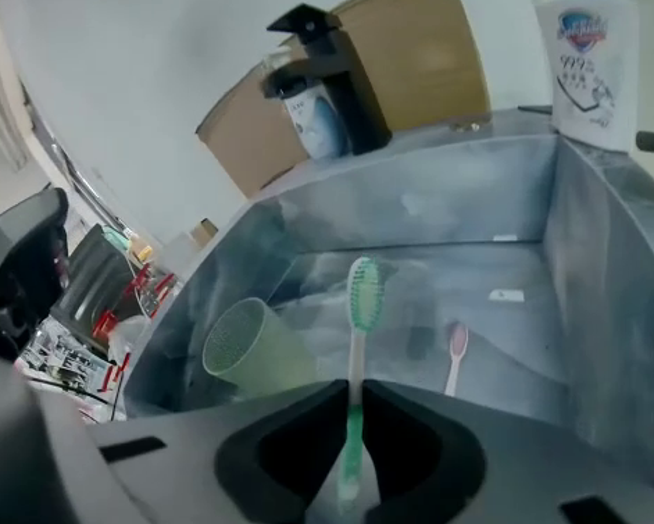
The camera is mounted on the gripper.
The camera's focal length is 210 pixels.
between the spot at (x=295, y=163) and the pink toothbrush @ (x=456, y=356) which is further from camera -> The spot at (x=295, y=163).
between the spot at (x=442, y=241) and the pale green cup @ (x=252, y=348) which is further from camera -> The spot at (x=442, y=241).
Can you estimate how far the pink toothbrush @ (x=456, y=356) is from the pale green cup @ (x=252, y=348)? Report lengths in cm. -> 18.4 cm.
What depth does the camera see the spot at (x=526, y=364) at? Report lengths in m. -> 0.117 m.
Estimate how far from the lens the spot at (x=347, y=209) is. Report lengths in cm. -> 28.4 cm.
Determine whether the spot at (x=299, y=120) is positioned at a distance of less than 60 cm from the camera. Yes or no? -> Yes.
